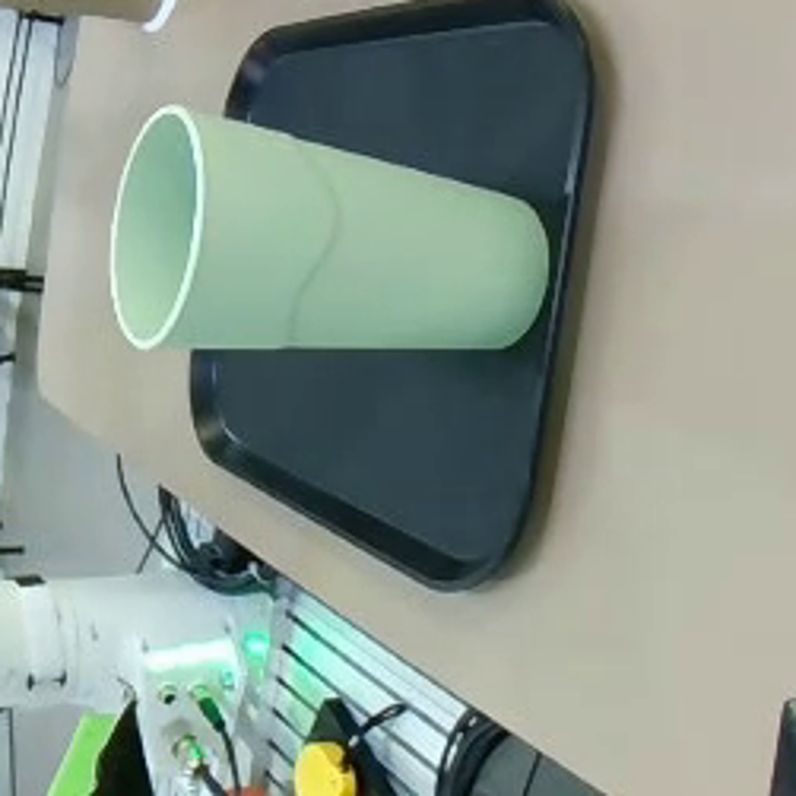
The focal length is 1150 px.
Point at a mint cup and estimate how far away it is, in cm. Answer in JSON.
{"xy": [255, 236], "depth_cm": 37.6}
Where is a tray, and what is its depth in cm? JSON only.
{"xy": [404, 448], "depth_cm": 54.8}
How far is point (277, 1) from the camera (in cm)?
68.3
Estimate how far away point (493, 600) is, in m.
0.490
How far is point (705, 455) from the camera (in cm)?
39.6
